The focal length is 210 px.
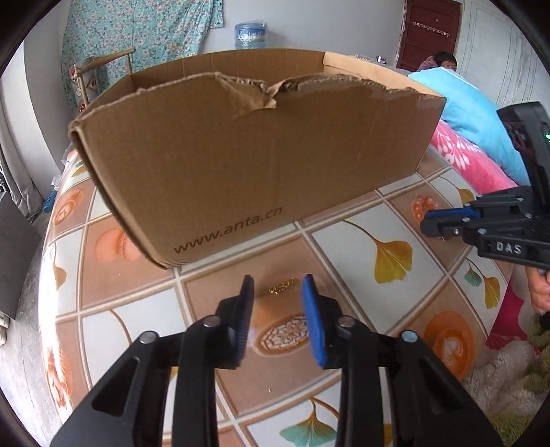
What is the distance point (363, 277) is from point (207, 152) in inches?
5.07

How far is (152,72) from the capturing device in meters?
0.173

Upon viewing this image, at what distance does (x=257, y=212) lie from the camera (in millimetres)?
136

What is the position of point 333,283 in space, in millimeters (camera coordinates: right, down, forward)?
(40, 35, 138)

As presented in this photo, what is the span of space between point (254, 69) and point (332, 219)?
0.795ft

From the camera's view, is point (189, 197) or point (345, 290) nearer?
point (189, 197)

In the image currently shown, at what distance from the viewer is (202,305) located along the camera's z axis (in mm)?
126

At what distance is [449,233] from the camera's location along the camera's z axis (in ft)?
0.446

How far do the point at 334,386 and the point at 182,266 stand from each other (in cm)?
12.9

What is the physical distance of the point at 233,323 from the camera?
78mm

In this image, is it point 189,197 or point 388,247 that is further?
point 388,247

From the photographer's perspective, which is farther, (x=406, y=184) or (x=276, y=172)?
(x=406, y=184)

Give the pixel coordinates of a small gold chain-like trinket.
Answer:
(281, 286)

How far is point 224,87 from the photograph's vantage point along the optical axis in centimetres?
6.5

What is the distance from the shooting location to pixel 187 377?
0.049m

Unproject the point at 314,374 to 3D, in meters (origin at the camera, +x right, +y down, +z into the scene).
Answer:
(0.023, 0.083, 0.101)

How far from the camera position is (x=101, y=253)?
14.1 cm

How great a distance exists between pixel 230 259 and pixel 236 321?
7.1cm
